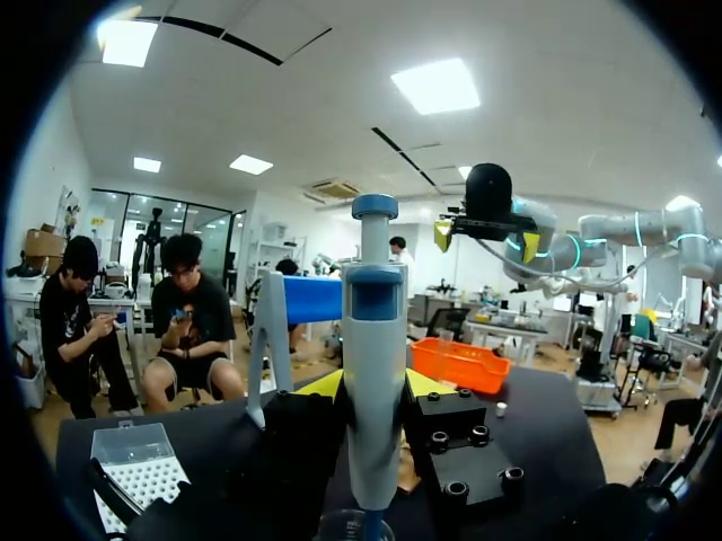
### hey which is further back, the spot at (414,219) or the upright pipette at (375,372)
The spot at (414,219)

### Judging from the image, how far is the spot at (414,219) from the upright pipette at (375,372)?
5.74 metres

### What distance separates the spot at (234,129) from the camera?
2.11 metres

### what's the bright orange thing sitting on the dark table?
A plastic bin

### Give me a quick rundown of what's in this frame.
A gripper is holding a white and blue pipette-like tool upright over a dark table, with a tray of white holes on the left and an orange bin behind. Two people in dark clothes sit on the left looking down at things in their hands. The rest is a bright lab with robot arms on the right and more workstations in the back.

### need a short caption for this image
Gripper holding a pipette in a robotics lab

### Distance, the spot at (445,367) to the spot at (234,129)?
3.21 metres

